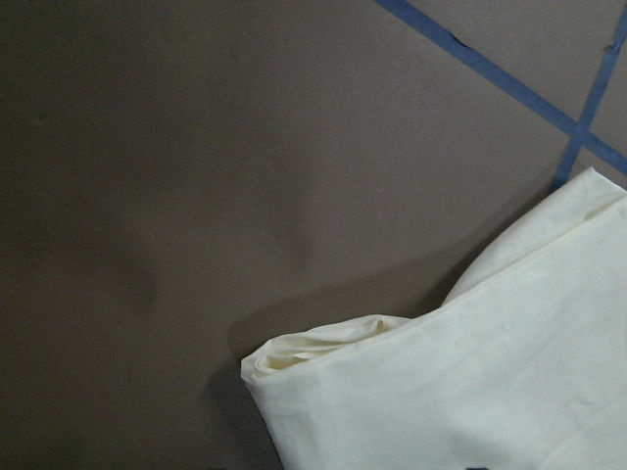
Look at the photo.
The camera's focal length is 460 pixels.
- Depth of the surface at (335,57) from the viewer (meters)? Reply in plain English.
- Seen from the camera, the surface at (335,57) lies at a depth of 0.23m.
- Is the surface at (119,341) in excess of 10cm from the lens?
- yes
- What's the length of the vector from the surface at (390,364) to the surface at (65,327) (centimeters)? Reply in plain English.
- The surface at (390,364) and the surface at (65,327) sit about 15cm from each other.
